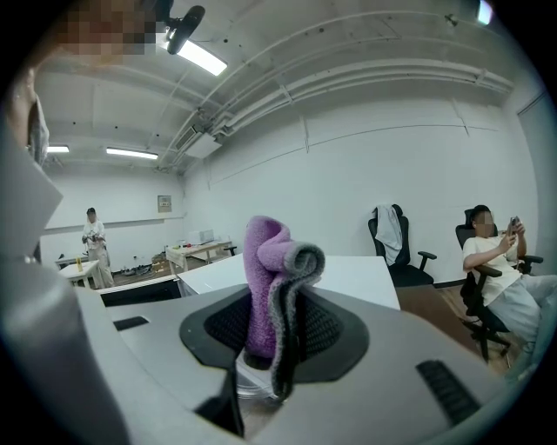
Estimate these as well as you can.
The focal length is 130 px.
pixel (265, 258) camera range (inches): 3.8
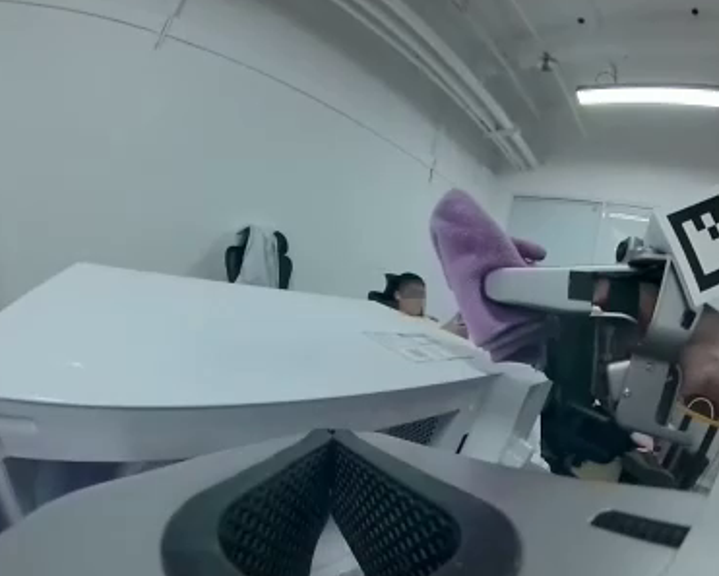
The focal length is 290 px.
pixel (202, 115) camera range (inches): 56.0
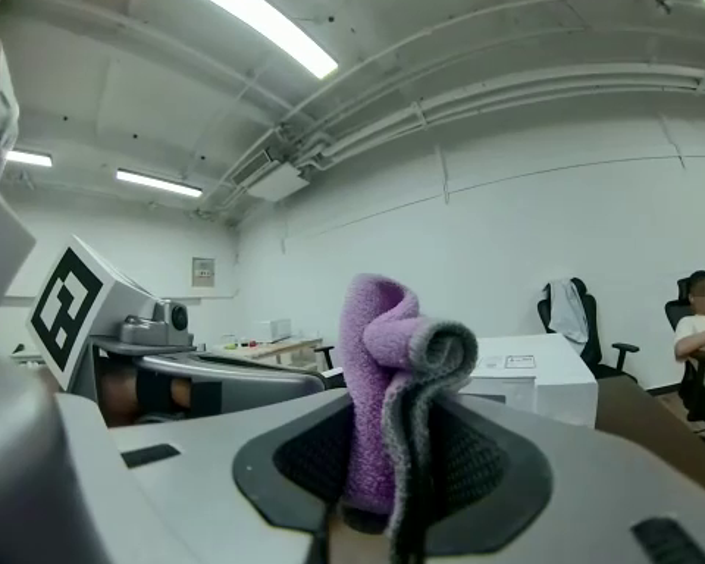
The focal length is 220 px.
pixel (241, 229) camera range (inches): 187.9
